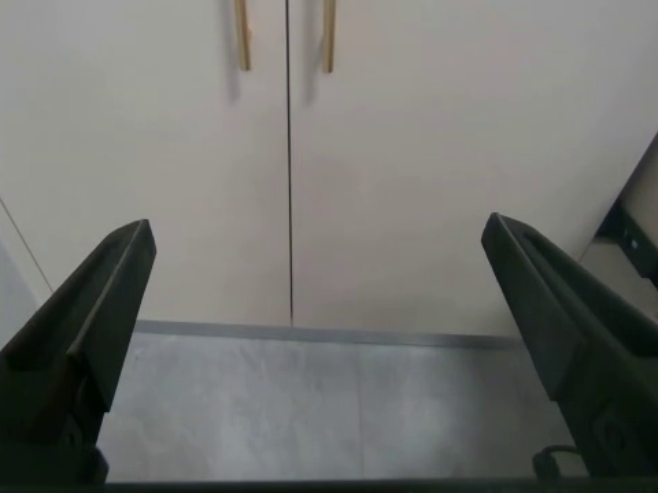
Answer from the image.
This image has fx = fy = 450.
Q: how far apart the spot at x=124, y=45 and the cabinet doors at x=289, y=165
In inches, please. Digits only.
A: 8.9
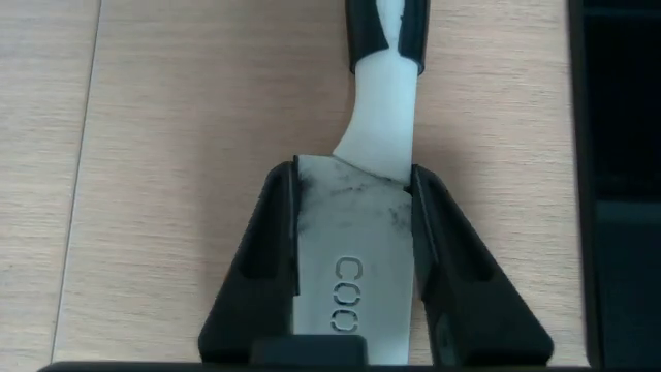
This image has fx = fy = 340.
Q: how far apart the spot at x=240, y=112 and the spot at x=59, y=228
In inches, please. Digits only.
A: 3.7
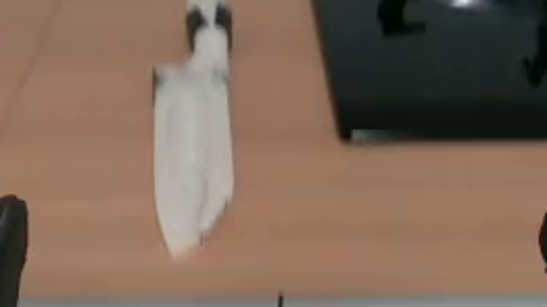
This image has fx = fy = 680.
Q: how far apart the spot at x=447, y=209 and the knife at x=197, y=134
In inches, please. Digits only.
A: 5.3
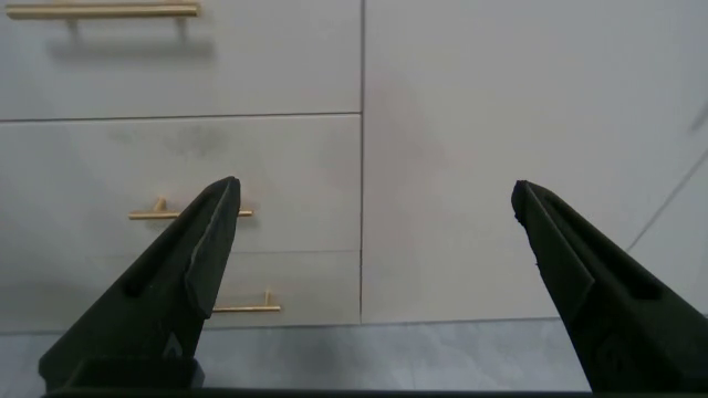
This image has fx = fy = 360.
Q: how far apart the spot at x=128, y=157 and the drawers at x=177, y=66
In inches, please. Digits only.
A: 5.7
